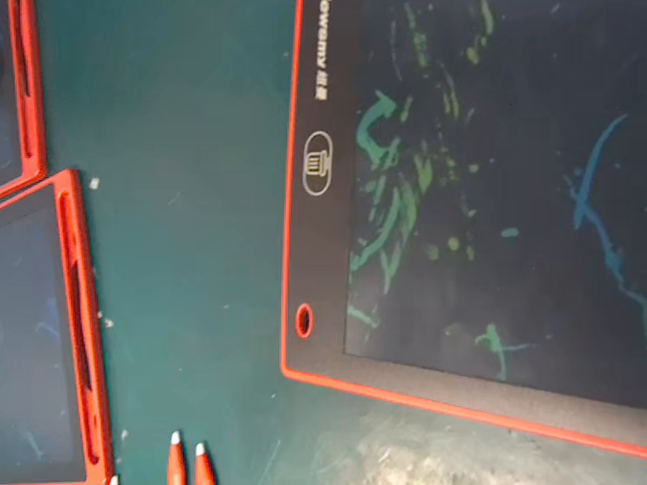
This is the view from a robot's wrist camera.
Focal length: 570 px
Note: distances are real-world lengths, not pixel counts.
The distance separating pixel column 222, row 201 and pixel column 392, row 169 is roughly 8cm.
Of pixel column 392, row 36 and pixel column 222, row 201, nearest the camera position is pixel column 392, row 36.
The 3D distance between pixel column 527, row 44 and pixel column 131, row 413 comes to 22cm.
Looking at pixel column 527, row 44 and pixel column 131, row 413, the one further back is pixel column 131, row 413.
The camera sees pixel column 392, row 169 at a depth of 19cm.
